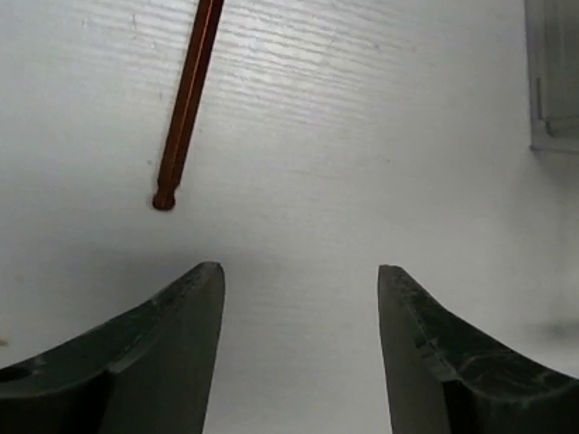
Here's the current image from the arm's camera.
Pixel (477, 99) — depth?
Answer:
Relative to the camera, pixel (477, 99) sits at a depth of 10.7 inches.
What depth would a depth sensor at the camera report for pixel (443, 18)?
Answer:
The camera sees pixel (443, 18) at a depth of 10.3 inches.
Judging by depth only, is pixel (527, 378) nearer to the viewer than pixel (415, 231)? Write 1 for yes and 0 for no.
Answer:
1
